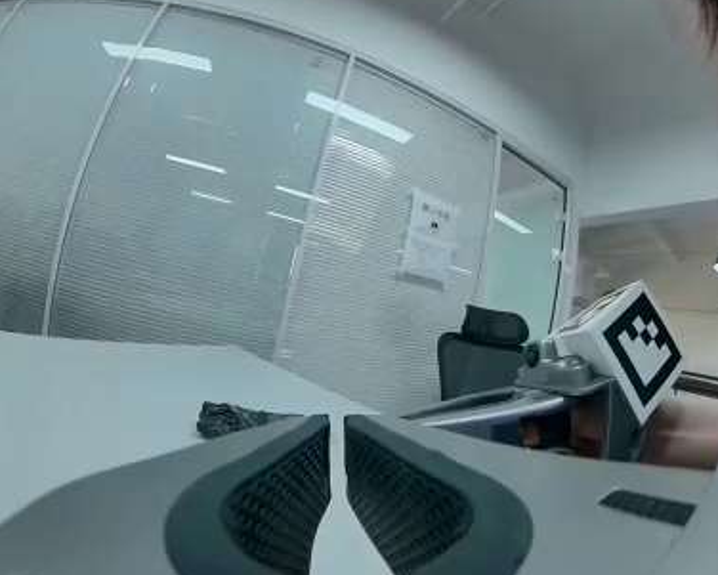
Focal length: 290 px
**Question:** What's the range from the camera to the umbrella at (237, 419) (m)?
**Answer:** 0.462

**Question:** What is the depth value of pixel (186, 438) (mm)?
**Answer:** 413

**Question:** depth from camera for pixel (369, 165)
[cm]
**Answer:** 139.2

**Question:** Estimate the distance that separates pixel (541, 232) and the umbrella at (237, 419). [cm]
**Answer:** 232.8

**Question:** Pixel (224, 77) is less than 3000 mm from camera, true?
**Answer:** Yes

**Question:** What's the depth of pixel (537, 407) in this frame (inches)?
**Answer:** 6.2

